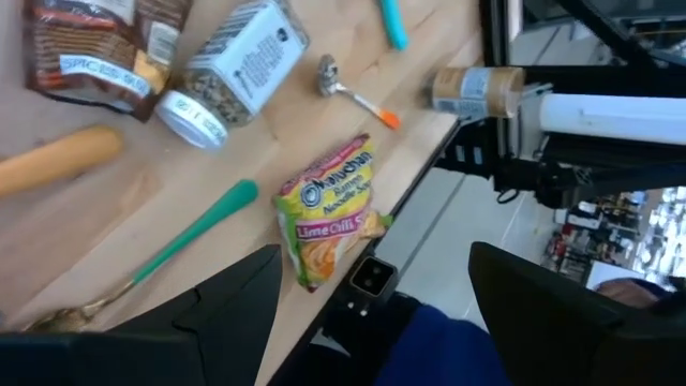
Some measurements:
If the gripper moved sideways into the spice jar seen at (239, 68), which side of the gripper, right or left, would lead into the contact, as the camera sees it?
A) right
B) left
-> B
A horizontal line sweeps down the photo from the top edge. Which of the spice jar or the yellow ramen noodle packet seen at (327, 218) does it touch first?
A) the yellow ramen noodle packet
B) the spice jar
-> B
